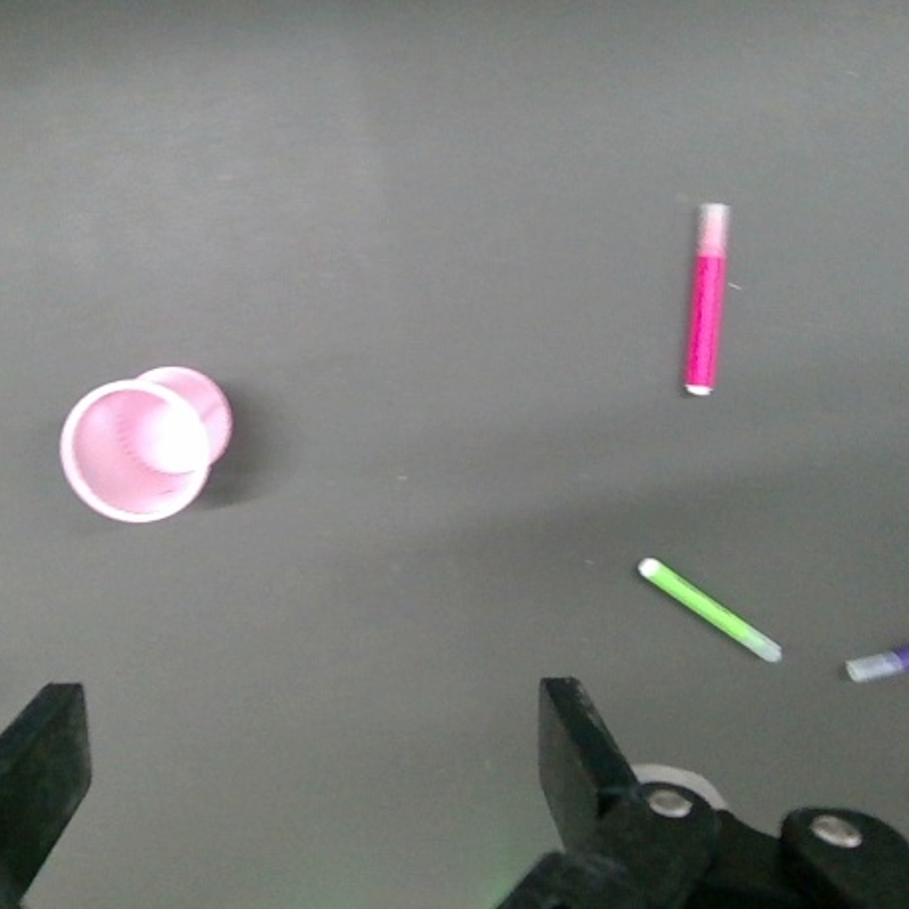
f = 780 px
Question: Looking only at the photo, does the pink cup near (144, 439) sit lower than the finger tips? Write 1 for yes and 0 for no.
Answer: 0

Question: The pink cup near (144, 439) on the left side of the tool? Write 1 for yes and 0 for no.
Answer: 1

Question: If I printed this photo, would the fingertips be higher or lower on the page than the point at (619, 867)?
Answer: higher

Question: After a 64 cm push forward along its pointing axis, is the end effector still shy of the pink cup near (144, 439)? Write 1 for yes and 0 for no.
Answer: 0

